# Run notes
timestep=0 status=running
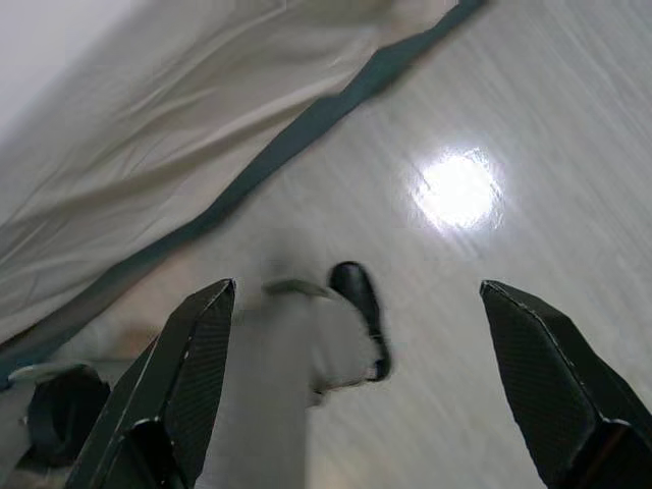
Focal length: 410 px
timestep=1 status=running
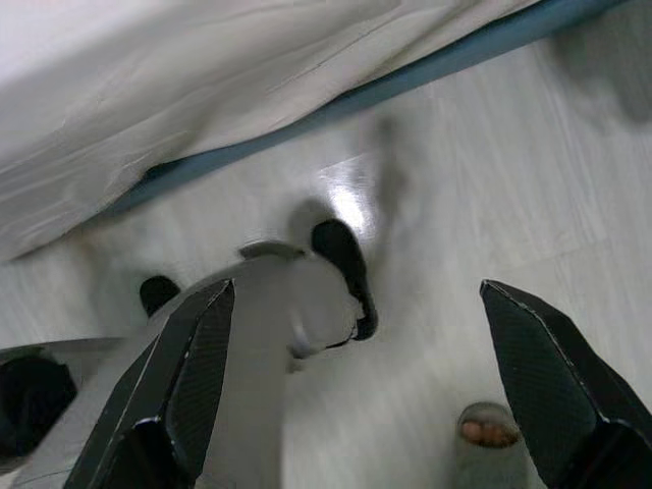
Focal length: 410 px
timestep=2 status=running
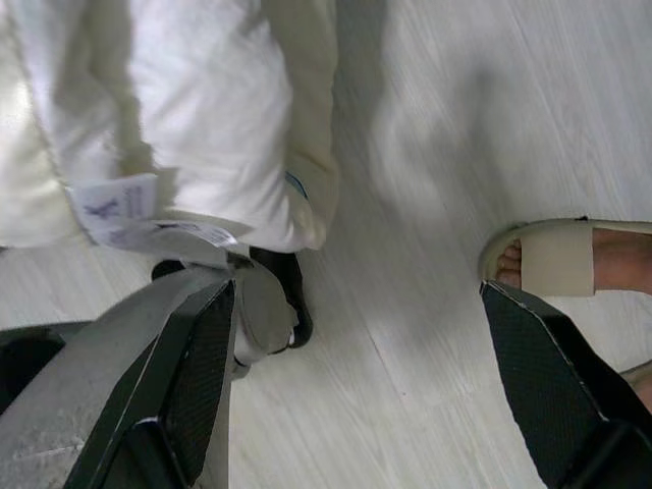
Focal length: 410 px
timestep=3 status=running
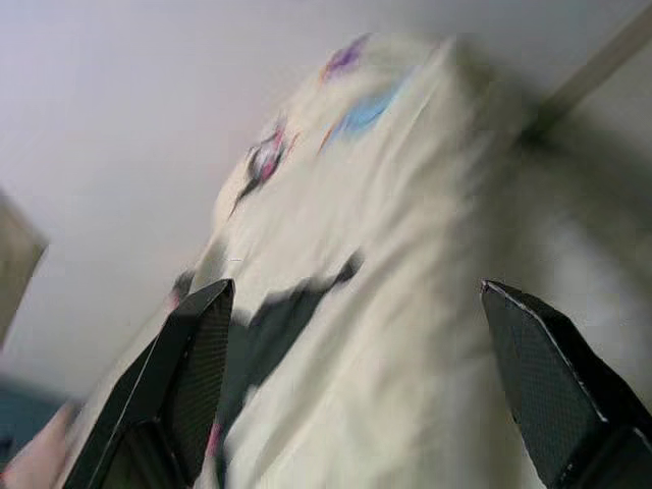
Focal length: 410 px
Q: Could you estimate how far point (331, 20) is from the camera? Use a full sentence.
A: The distance between the camera and point (331, 20) comes out to 32.6 inches.
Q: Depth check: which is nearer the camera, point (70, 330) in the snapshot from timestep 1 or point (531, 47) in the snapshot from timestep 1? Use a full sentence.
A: For point (70, 330) in the snapshot from timestep 1 versus point (531, 47) in the snapshot from timestep 1, closer to the camera is point (531, 47) in the snapshot from timestep 1.
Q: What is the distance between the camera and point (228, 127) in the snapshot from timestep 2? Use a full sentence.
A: Point (228, 127) in the snapshot from timestep 2 has a depth from the camera of 6.9 inches.
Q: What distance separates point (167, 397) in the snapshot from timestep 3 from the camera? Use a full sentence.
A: Looking through the camera, point (167, 397) in the snapshot from timestep 3 is about 2.7 inches away.
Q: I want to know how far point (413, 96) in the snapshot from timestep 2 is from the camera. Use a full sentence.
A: The picture puts point (413, 96) in the snapshot from timestep 2 at a depth of 20.9 inches.
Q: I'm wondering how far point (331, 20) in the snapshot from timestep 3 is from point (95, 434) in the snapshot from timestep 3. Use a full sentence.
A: Point (331, 20) in the snapshot from timestep 3 lies at a distance from point (95, 434) in the snapshot from timestep 3 of about 35.3 inches.
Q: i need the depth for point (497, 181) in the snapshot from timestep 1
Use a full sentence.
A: The z-distance from the camera to point (497, 181) in the snapshot from timestep 1 is 22.7 inches.
